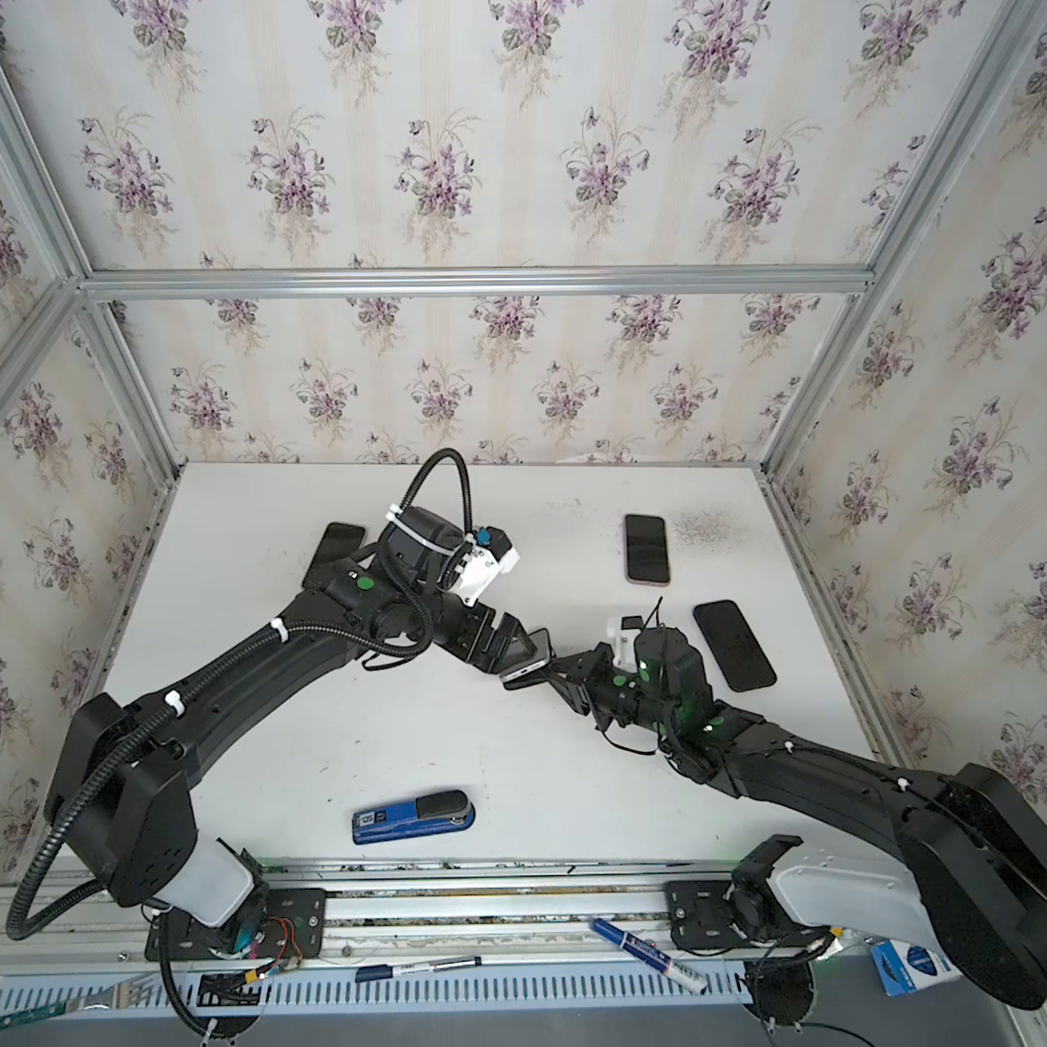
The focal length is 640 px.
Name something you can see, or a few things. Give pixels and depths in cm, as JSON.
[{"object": "dark phone at right", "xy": [643, 535], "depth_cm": 113.7}, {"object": "blue black stapler", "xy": [434, 811], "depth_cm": 78.1}]
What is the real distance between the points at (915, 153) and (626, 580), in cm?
71.9
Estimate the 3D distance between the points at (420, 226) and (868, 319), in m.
0.728
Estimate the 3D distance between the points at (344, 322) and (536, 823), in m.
0.831
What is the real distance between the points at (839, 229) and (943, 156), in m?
0.139
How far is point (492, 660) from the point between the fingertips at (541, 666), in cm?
19.2
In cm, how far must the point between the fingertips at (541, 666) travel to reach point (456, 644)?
20.0
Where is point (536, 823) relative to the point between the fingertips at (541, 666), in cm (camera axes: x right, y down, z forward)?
-0.9, 20.1, -1.8
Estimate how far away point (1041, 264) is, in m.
0.748
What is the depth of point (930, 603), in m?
0.910
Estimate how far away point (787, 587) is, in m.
1.088
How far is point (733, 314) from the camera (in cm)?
107.5
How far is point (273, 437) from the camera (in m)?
1.235
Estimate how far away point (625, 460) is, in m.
1.292
